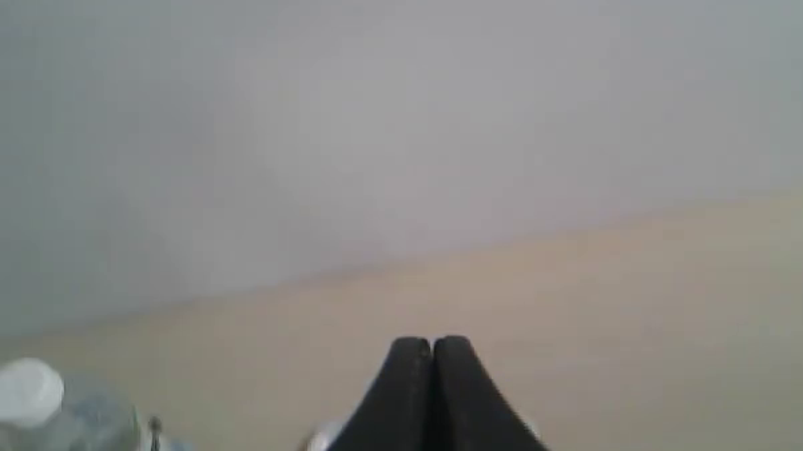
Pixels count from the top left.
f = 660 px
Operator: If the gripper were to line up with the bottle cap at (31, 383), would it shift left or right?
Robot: left
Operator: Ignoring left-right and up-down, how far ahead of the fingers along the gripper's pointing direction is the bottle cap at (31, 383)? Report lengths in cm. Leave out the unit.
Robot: 22.9
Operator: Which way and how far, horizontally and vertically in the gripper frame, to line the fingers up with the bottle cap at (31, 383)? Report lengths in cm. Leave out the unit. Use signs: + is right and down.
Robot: [-22.9, 16.0]
